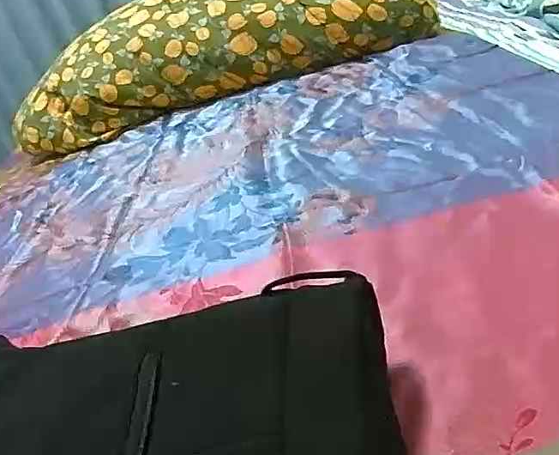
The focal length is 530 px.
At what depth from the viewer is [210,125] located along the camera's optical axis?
34.68 inches

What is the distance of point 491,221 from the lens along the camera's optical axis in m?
0.368

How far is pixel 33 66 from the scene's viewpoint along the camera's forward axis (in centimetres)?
224.6

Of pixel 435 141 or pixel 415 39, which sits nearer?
pixel 435 141

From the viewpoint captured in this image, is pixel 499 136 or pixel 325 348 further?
pixel 499 136

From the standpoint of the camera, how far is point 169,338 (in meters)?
0.248

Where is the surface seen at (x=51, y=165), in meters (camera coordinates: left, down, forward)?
(0.498, -0.163, 1.100)

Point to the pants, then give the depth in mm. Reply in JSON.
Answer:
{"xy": [238, 441], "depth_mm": 179}

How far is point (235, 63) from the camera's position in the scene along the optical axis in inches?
39.43

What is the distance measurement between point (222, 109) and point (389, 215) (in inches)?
23.70

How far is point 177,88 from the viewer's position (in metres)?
1.032

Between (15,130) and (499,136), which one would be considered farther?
(15,130)

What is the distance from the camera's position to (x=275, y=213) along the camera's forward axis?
49.2 cm

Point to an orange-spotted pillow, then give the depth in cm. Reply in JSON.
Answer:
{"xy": [229, 37], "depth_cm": 98.6}

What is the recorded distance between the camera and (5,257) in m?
0.683

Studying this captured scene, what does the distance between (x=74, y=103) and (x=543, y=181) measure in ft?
3.117

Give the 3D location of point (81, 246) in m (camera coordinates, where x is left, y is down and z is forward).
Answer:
(0.230, 0.014, 0.589)

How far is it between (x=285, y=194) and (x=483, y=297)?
26.5 cm

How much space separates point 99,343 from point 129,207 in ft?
1.295
